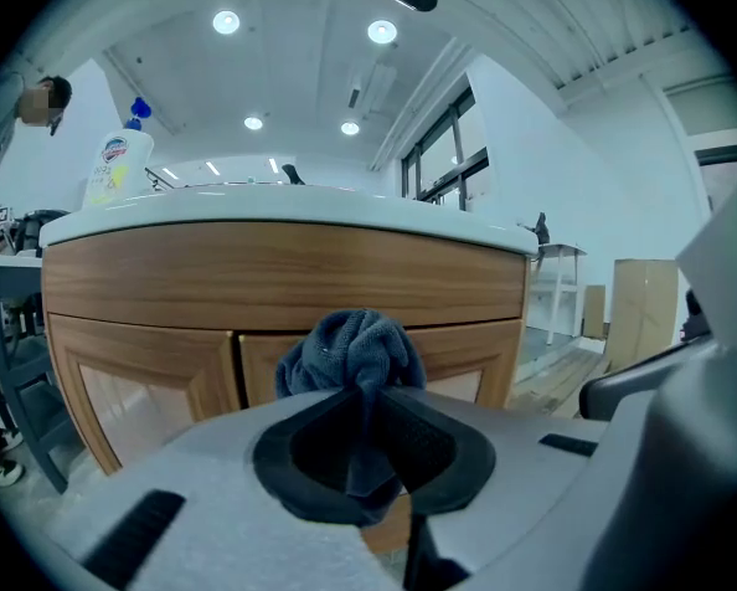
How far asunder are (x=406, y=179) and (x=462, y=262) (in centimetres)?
607.3

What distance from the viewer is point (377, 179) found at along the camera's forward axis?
567.4cm

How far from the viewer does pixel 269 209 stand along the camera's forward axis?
0.347ft

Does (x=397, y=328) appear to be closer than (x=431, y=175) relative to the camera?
Yes

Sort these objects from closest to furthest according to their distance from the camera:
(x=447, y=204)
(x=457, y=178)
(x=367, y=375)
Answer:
(x=367, y=375), (x=457, y=178), (x=447, y=204)

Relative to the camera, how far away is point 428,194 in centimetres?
397.1

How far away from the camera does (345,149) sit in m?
4.973

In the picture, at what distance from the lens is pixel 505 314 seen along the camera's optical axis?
176 mm

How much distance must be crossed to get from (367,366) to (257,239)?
0.104m

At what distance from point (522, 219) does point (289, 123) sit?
18.735 feet

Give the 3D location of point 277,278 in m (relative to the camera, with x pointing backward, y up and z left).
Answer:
(-0.113, 0.011, 0.058)

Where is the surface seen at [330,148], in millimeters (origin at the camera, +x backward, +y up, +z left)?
(-4881, 4591, 1173)

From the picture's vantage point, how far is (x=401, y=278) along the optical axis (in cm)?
13.6

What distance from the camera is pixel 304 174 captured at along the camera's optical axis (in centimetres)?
506.1

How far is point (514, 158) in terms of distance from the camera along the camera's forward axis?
5.712 ft

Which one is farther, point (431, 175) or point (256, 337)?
point (431, 175)

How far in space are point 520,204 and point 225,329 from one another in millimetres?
2863
